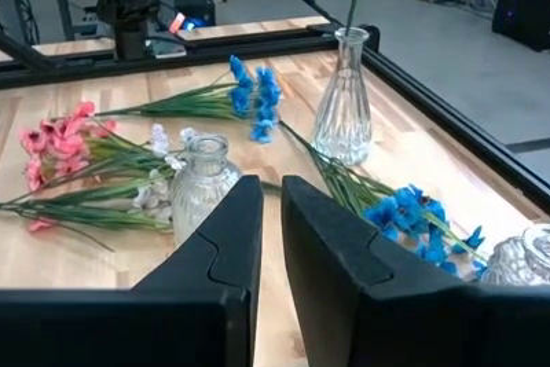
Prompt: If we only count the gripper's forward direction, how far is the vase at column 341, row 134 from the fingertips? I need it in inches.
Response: approximately 12.1in

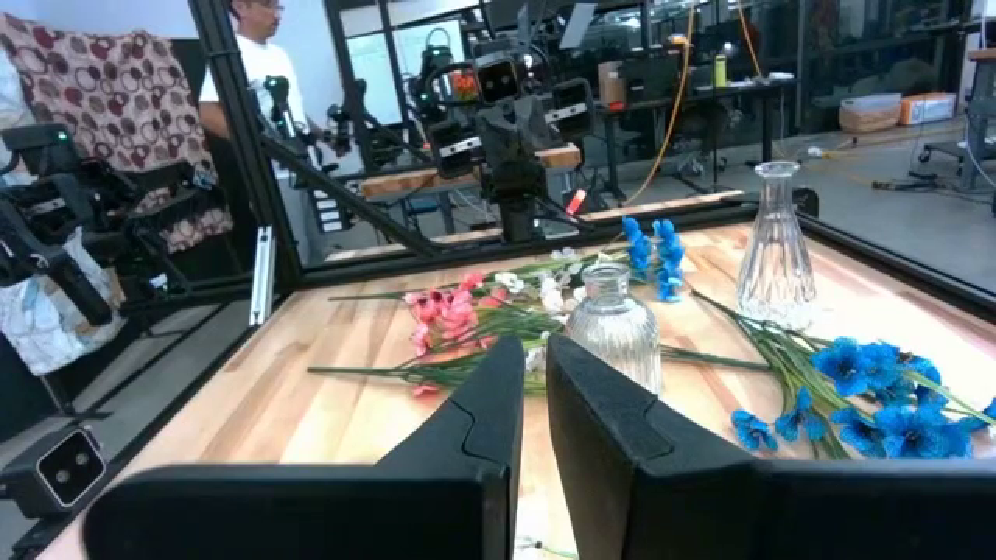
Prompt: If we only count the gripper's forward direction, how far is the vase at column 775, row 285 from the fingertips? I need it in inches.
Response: approximately 10.7in

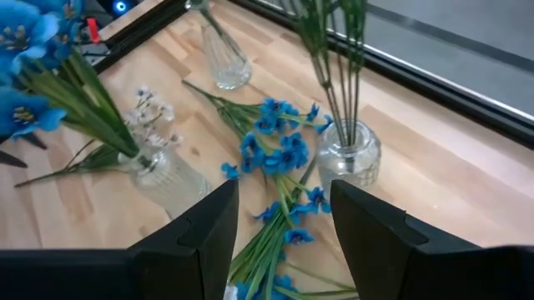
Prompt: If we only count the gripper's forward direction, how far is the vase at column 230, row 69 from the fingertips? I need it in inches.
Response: approximately 14.7in

